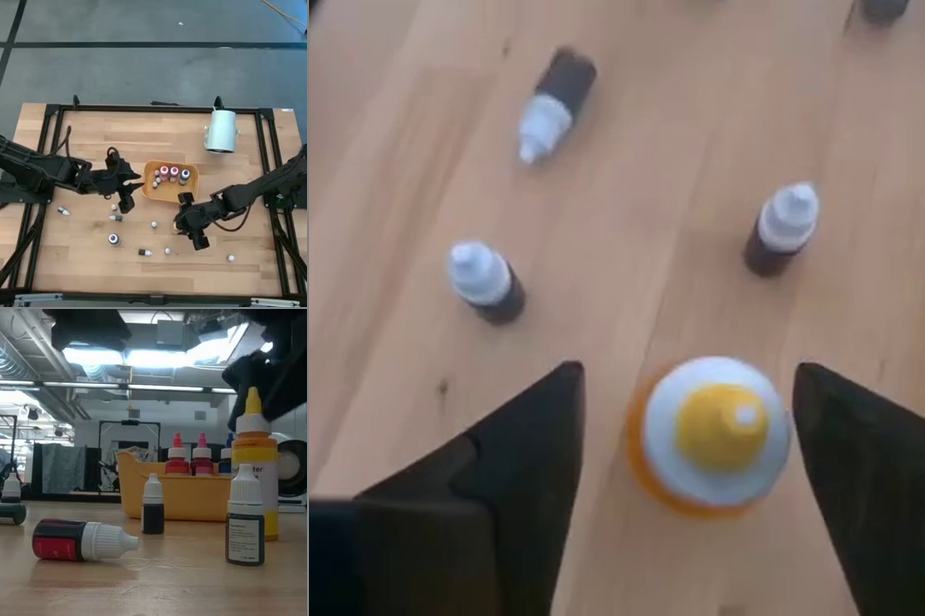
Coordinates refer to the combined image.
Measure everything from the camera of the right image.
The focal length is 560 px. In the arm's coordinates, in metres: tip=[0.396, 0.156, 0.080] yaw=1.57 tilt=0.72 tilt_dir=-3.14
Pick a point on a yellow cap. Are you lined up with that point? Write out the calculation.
Yellow cap: at (717, 426)
Spot straight below the gripper: (687, 404)
Gap right in the picture ≈ 0.003 m
Gap up in the picture ≈ -0.006 m
Picture right, in the arm's axes = (cos(yaw), sin(yaw)) = (cos(1.57), sin(1.57)) = (0.001, 1.000)
Picture up, in the arm's axes = (-sin(yaw), cos(yaw)) = (-1.000, 0.001)
Move = gap right × picture right + gap up × picture up = 0.003 × (0.001, 1.000) + (-0.006) × (-1.000, 0.001) = (0.006, 0.003) m
New position = tip + move = (0.396, 0.156) + (0.006, 0.003) = (0.402, 0.159) m
Distance to move = √(0.006² + 0.003²) = 0.007 m
Lined up (within 0.02 m)? 0.007 < 0.02, so yes
